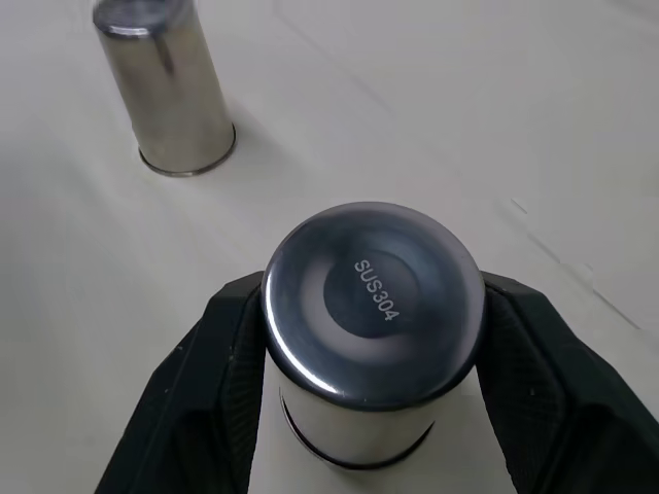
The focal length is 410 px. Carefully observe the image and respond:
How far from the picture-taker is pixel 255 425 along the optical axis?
0.265 ft

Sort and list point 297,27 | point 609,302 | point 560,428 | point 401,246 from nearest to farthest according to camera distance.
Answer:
point 560,428 < point 401,246 < point 609,302 < point 297,27

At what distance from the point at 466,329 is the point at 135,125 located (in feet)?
0.59

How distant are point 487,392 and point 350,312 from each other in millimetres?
33

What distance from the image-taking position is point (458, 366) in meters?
0.07

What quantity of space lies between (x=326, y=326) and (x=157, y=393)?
3.1 cm

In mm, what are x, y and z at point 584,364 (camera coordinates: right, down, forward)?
(40, 18, 62)

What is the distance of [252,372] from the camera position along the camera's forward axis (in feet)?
0.25

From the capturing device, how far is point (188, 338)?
71 mm

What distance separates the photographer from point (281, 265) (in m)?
0.08

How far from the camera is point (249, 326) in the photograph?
0.08 metres

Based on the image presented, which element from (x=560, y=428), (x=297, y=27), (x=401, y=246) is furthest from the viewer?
(x=297, y=27)

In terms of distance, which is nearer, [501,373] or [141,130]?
[501,373]

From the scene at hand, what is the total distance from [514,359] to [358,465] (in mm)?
58

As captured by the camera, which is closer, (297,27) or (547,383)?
(547,383)

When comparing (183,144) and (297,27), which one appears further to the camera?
(297,27)

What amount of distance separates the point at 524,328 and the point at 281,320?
0.04 m

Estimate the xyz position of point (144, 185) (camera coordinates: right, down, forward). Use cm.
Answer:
(-8.8, -3.0, 19.8)

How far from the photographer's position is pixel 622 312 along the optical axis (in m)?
0.15

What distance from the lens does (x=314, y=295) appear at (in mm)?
80

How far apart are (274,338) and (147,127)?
15.1 centimetres

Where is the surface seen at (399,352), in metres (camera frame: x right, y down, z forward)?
(0.014, 0.019, 0.075)

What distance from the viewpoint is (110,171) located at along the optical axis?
202 millimetres
